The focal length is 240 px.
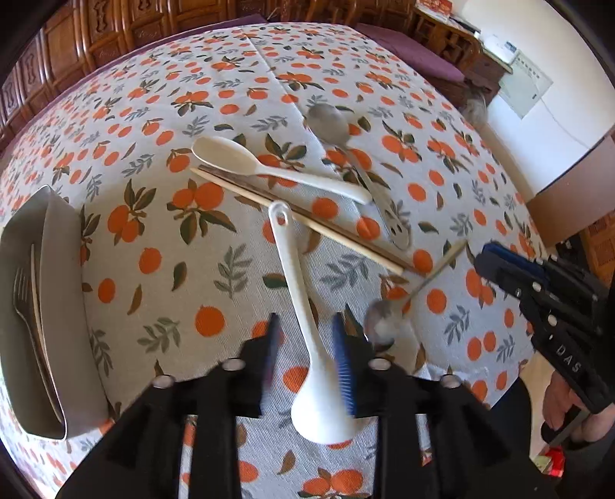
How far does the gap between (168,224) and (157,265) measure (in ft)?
0.111

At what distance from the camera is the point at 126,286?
14.1 cm

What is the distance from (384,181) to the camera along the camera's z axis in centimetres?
20.0

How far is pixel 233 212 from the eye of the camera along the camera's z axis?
0.171 metres

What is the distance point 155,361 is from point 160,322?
0.029m

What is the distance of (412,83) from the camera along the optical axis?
0.961ft

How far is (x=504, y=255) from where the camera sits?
12.3 cm

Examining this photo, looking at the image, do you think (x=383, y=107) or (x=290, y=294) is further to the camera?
(x=383, y=107)

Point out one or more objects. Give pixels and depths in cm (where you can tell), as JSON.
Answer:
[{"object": "fork", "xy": [23, 299]}, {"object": "white ladle spoon", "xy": [297, 292], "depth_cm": 15.5}, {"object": "chopsticks", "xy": [304, 218], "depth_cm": 17.3}, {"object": "grey tray", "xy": [57, 307]}]

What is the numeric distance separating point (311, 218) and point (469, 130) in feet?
1.074

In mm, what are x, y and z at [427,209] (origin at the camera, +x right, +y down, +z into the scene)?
(113, -48, 197)

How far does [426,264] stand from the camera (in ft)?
0.586

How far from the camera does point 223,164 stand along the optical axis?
17.0cm

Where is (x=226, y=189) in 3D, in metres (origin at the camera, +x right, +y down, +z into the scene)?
(-0.065, -0.058, 0.176)

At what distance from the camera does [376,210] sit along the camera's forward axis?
0.613ft

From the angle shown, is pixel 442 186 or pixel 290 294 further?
pixel 442 186

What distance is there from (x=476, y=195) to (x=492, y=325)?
14.9 cm
